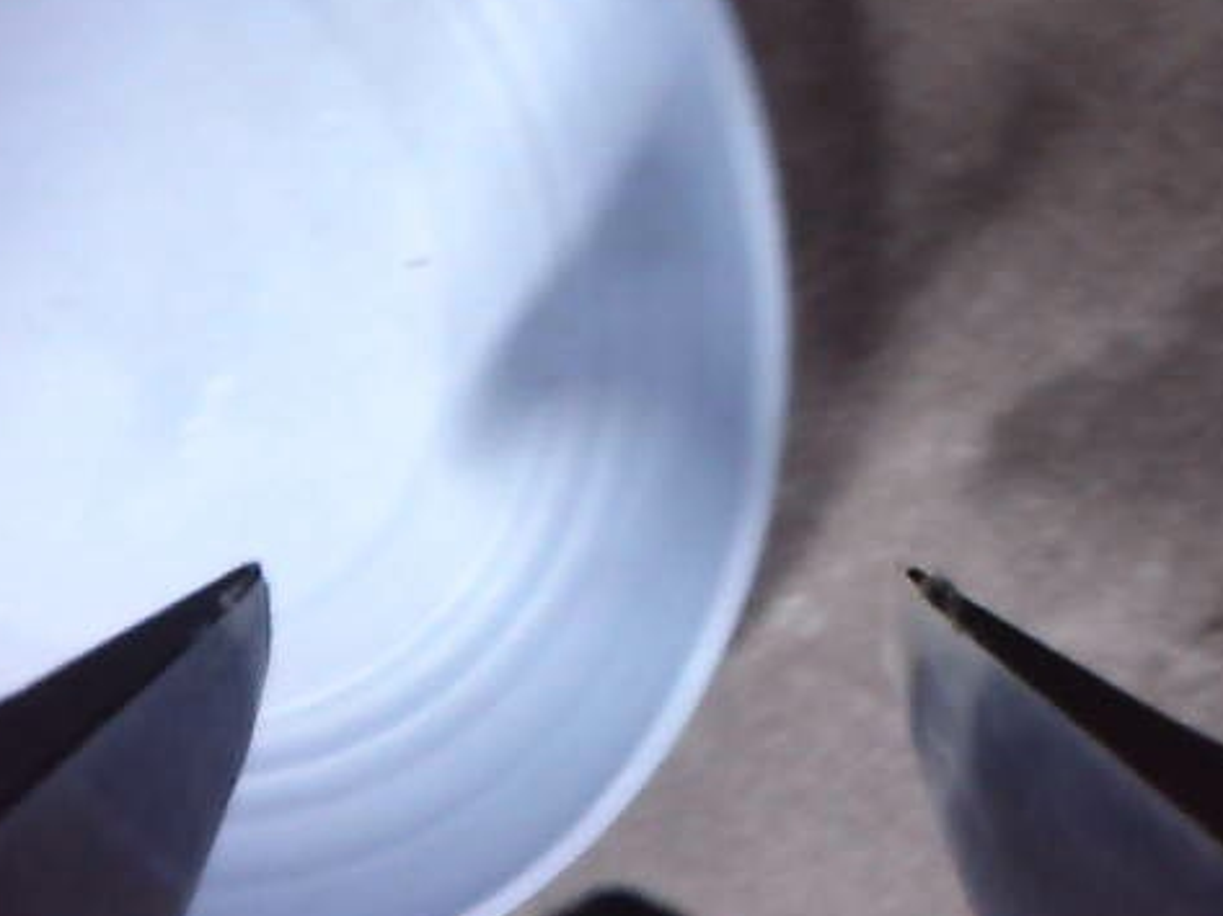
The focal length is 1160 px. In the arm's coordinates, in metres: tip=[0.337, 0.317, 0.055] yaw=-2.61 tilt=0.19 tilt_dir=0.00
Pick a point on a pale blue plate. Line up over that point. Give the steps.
Pale blue plate: pixel (140, 275)
Where the gripper would land: (639, 551)
Gap right in the picture ≈ -0.069 m
Gap up in the picture ≈ 0.030 m
Picture right, in the arm's axes = (cos(yaw), sin(yaw)) = (cos(-2.61), sin(-2.61)) = (-0.862, -0.507)
Picture up, in the arm's axes = (-sin(yaw), cos(yaw)) = (0.507, -0.862)
Move = gap right * picture right + gap up * picture up = -0.069 * (-0.862, -0.507) + 0.030 * (0.507, -0.862) = (0.075, 0.009) m
New position = tip + move = (0.337, 0.317) + (0.075, 0.009) = (0.412, 0.326) m
Distance to move = sqrt(0.075^2 + 0.009^2) = 0.076 m
Lined up before moving (within 0.02 m)? 0.076 >= 0.02, so no
